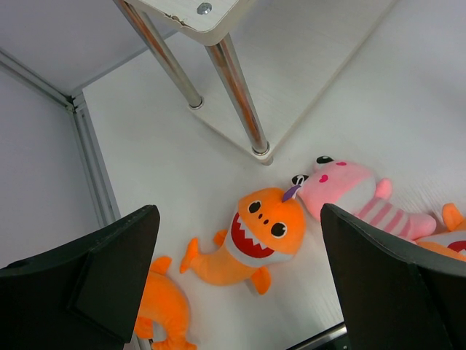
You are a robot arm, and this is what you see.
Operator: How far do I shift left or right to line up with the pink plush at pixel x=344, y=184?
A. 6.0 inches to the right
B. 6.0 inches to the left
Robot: A.
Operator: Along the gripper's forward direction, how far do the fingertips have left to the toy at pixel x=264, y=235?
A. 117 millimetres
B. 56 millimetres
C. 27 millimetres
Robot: A.
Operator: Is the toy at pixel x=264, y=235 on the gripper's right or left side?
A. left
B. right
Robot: B.
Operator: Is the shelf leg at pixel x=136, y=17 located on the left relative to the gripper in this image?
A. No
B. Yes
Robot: B.
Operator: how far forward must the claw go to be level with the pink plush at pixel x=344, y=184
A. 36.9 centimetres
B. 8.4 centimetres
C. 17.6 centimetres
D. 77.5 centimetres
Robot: C.
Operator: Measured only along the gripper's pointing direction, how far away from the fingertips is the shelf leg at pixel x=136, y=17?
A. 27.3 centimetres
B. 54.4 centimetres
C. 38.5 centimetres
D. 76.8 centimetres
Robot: A.
